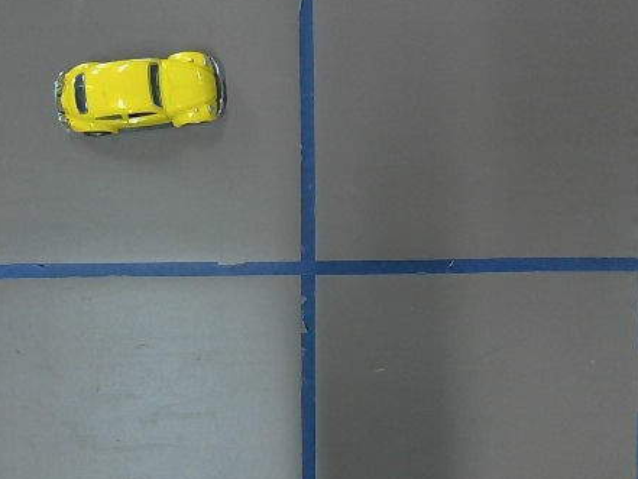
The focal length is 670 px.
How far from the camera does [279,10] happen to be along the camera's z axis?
475 mm

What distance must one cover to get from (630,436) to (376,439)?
18.4 cm

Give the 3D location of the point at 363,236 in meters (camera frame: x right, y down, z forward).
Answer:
(0.032, -0.002, 0.481)

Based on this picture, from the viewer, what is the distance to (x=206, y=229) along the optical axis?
1.561 ft

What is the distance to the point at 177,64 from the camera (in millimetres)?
449

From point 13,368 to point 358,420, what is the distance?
0.253 metres

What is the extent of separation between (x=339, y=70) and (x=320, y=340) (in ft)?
0.631

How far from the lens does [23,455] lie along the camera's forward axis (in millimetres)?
472

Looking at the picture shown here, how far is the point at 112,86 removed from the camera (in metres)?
0.444

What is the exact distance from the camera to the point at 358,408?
1.586 feet

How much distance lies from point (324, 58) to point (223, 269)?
0.543ft

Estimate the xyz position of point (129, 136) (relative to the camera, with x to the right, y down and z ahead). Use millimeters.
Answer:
(-135, -73, 472)

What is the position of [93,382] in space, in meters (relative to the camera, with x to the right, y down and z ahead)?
(-0.164, 0.104, 0.474)

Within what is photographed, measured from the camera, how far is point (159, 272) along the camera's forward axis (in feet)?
1.557

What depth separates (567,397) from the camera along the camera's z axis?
0.491 metres

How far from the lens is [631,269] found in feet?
1.609

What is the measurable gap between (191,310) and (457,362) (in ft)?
0.641

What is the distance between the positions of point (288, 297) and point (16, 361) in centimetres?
20.3
